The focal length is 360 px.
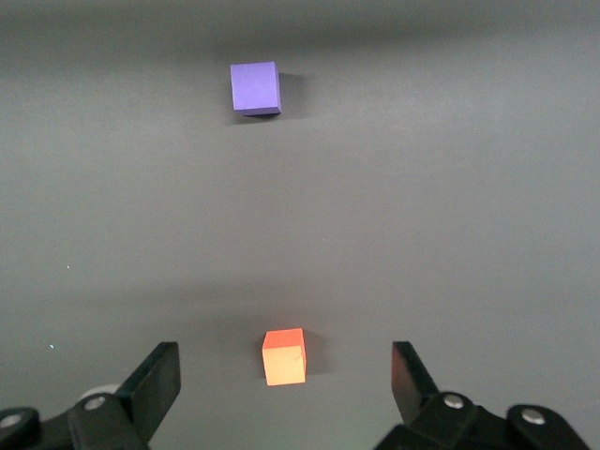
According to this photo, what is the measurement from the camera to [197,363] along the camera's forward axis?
62.8 centimetres

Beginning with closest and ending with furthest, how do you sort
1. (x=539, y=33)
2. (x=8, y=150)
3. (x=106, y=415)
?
(x=106, y=415) < (x=539, y=33) < (x=8, y=150)

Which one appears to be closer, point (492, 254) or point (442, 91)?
point (442, 91)

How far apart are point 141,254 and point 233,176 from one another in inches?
8.03

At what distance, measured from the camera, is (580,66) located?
1.746ft

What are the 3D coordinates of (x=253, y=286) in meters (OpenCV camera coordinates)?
(-0.081, 0.100, 0.603)

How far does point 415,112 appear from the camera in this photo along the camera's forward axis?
0.551 m

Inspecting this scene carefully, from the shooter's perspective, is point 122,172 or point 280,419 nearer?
point 122,172

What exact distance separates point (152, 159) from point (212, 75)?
0.162 m

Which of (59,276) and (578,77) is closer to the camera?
(578,77)

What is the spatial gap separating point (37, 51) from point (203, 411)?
649 mm

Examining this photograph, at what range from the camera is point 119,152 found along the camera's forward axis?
0.574m

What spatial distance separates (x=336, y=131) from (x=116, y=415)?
0.511 m

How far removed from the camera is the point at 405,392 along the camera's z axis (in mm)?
130

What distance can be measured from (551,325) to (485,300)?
12.2 centimetres

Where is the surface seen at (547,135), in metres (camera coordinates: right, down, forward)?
(0.374, -0.139, 0.550)

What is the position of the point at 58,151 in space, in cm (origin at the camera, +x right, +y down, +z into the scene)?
(-39.1, -12.0, 57.6)

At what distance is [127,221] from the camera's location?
23.28 inches

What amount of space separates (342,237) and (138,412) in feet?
1.588

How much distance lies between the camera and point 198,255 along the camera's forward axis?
59.7 centimetres

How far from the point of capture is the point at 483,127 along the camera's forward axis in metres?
0.551

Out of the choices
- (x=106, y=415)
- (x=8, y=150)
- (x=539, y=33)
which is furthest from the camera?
(x=8, y=150)

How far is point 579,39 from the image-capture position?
1.728 feet
